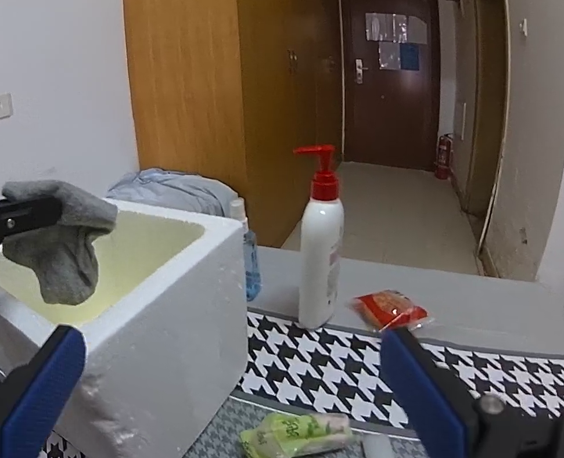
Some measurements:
Q: camera to the spot at 43,360 distance pls
Measure in inches. Just the number.
A: 3.0
Q: What depth would a depth sensor at the camera report for the spot at 157,446, in inches? Just the number.
A: 8.0
Q: I need to know: is the spot at 329,6 over 150 inches from the camera?
A: No.
Q: Is the spot at 48,93 farther from the camera than the spot at 236,388, or is it the other way around?
A: spot at 48,93
Q: What distance is the spot at 164,184 from the camera at, in inches? Just the number.
A: 59.7
Q: Camera-to-spot at 234,66 range, in inches? Just the number.
A: 52.1
